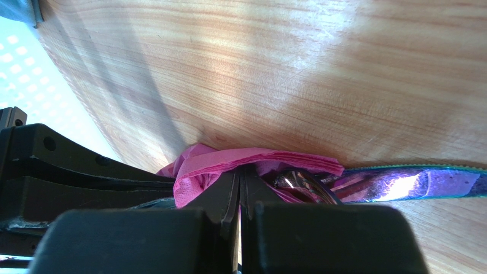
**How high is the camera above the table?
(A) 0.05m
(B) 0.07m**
B

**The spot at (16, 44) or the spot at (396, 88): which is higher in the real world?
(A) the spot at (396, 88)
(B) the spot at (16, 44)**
B

